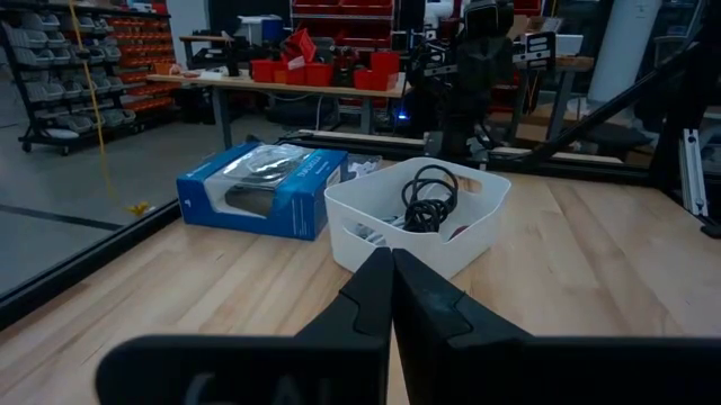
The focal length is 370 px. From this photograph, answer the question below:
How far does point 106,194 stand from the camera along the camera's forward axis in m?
2.598

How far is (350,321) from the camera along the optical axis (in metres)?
0.063

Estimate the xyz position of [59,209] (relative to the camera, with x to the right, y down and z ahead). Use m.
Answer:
(-1.988, 0.025, 2.357)

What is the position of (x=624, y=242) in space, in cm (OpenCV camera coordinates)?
(33.9, 4.7, 46.9)

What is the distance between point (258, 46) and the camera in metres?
2.676

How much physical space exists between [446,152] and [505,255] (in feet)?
1.081

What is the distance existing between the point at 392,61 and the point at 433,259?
6.515ft

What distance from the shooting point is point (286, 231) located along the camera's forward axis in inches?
17.92

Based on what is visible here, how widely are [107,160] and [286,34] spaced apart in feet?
8.389

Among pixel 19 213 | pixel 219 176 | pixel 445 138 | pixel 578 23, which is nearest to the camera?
pixel 219 176

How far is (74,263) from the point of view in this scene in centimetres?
37.2

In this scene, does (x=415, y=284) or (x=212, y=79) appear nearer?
(x=415, y=284)

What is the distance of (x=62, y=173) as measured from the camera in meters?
2.888

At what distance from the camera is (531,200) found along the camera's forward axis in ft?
1.922

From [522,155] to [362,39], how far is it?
3.885 meters

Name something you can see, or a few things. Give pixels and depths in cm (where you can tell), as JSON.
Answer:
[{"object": "white tray", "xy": [389, 231], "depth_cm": 35.1}, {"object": "black cable", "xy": [430, 194]}]

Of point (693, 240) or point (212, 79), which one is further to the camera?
point (212, 79)

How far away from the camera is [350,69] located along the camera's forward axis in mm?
2232
